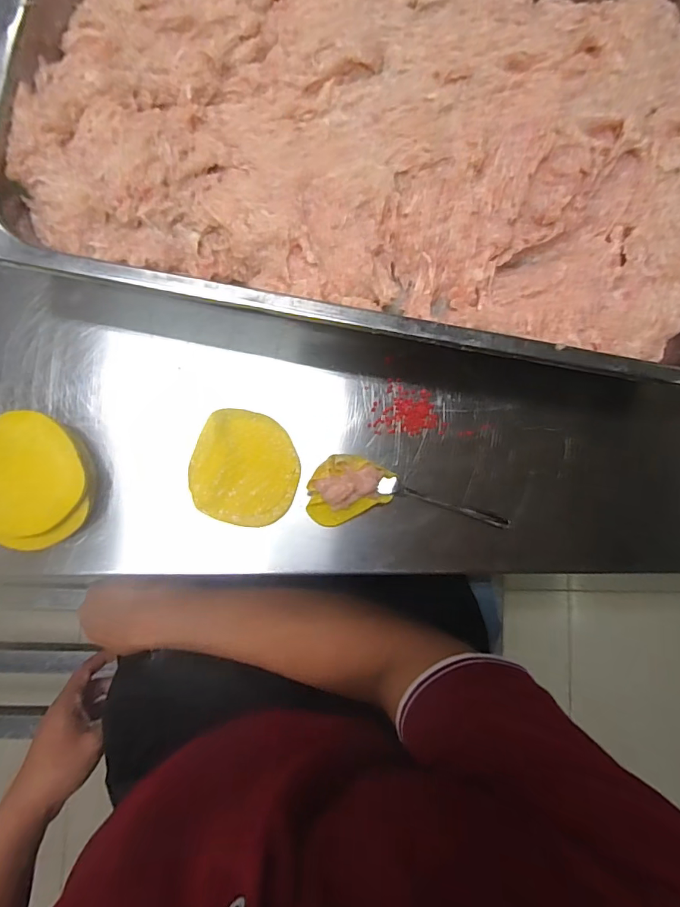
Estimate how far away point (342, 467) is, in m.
0.318
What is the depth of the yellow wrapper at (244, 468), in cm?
33.9
